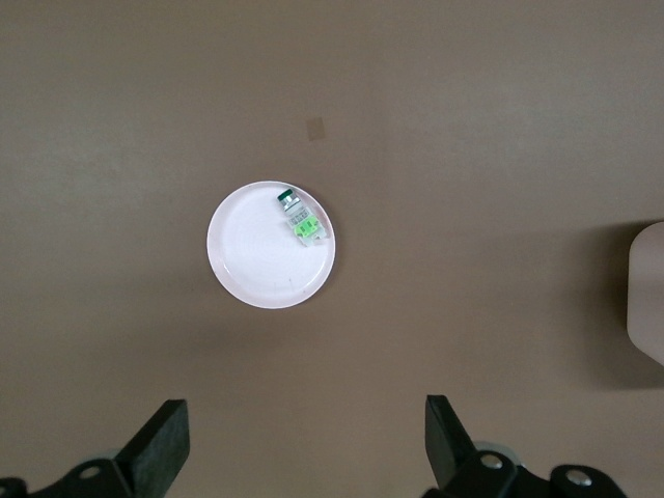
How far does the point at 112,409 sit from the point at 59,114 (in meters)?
0.456

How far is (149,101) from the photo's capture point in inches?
22.13

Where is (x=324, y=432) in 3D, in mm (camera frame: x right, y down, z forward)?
(-17, 283, 635)

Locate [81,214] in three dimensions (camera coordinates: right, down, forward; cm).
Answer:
(-37.6, -5.8, 59.1)

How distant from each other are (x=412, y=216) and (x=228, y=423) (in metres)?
0.433

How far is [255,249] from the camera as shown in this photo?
1.939ft

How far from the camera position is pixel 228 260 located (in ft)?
1.950

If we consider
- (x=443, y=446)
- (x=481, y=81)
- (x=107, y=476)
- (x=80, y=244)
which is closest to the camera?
(x=107, y=476)

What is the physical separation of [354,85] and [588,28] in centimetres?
31.9

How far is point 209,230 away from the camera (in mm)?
573

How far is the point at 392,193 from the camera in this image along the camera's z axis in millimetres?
573

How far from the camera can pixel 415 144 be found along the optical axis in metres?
0.561

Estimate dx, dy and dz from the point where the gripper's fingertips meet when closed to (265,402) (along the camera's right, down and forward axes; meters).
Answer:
(-0.100, 0.171, 0.466)

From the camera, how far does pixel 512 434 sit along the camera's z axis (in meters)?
0.626

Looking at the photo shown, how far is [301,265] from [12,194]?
43.9 cm

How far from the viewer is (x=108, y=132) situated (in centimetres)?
57.1

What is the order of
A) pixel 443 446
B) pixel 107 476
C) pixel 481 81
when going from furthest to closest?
pixel 481 81, pixel 443 446, pixel 107 476

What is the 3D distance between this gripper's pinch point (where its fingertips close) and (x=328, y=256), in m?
0.420

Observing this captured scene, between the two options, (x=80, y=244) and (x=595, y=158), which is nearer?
(x=595, y=158)

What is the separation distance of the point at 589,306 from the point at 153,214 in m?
0.658

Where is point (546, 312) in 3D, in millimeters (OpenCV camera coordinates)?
(313, 88, 594)

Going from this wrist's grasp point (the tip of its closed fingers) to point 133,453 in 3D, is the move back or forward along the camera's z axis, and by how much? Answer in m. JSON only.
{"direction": "back", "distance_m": 0.050}

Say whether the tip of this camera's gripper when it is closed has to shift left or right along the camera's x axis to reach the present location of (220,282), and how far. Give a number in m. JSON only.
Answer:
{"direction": "left", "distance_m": 0.161}

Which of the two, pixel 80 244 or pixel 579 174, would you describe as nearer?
pixel 579 174

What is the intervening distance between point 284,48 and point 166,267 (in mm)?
356

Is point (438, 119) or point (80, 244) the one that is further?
point (80, 244)

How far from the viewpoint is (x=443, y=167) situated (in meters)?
0.565
